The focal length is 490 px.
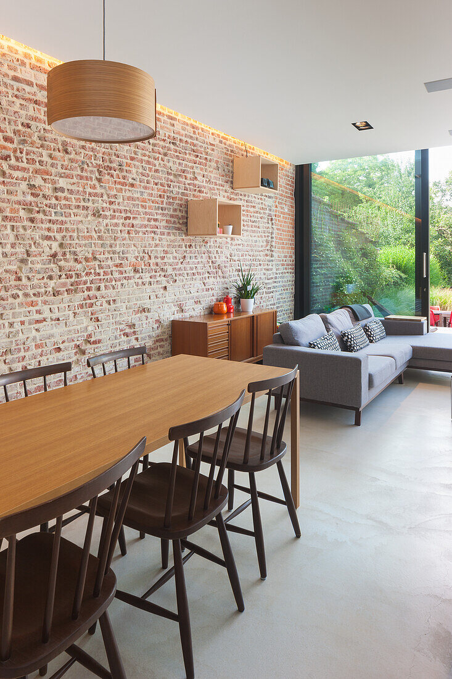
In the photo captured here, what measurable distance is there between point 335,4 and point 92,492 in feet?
10.7

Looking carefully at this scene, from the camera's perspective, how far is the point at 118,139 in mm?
2488

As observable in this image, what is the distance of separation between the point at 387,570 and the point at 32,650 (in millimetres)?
1772

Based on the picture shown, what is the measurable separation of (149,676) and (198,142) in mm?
5382

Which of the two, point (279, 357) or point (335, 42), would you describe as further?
point (279, 357)

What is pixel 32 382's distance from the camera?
3957 mm

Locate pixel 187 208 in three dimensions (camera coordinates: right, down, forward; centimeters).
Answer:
(-45, -152, 574)

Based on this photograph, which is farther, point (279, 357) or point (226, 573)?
point (279, 357)

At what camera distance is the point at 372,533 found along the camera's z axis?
2.76 metres

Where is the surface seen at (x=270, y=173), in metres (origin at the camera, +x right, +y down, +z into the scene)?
(0.62, -2.34, 6.92)

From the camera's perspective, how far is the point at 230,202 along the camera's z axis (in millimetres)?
5980

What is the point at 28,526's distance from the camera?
118 cm

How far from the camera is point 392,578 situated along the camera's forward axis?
2367mm

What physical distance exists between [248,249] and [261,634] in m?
5.60

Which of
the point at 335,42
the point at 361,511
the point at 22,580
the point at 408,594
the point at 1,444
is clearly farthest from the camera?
the point at 335,42

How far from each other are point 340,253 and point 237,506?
5909 mm

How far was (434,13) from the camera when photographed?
10.6 feet

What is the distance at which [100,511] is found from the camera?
78.4 inches

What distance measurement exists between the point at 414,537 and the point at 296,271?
6.23 meters

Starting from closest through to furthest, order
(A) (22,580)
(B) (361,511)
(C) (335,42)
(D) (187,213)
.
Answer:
(A) (22,580) < (B) (361,511) < (C) (335,42) < (D) (187,213)

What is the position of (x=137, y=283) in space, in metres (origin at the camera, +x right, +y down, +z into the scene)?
(-0.90, -0.58, 5.04)

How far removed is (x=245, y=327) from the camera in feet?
20.1

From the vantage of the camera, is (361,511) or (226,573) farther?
(361,511)
